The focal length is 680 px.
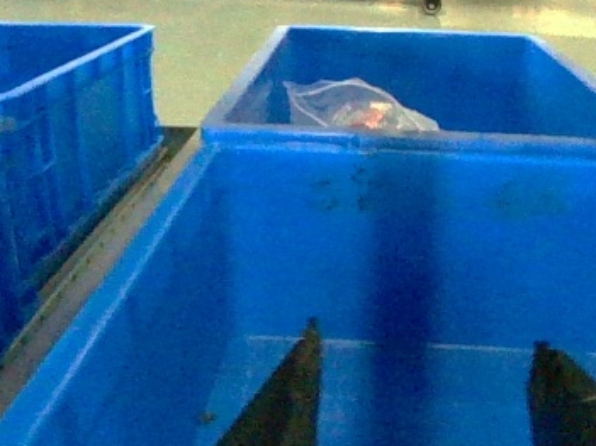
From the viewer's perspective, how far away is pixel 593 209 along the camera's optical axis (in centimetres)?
46.5

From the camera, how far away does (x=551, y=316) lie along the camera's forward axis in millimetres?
498

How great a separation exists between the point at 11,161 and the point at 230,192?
181 mm

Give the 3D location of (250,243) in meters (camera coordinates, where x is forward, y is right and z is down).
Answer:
(0.498, -0.034, 0.015)

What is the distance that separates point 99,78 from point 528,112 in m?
0.503

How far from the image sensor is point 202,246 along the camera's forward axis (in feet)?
1.421

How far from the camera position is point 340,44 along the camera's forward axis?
894 mm

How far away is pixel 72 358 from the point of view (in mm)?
249

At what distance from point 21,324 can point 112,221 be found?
21.5cm

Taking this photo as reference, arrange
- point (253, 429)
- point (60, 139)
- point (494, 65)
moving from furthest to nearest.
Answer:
point (494, 65) → point (60, 139) → point (253, 429)

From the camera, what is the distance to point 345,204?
481mm

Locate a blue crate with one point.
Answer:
[209, 299]

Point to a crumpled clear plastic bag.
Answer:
(354, 104)

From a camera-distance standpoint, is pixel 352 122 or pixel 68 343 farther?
pixel 352 122

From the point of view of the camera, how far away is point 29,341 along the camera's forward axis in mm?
524

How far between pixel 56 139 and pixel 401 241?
34.5cm

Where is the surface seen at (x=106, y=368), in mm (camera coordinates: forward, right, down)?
(273, -75, 57)

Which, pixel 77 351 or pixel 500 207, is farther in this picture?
pixel 500 207

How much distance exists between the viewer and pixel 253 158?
0.474m
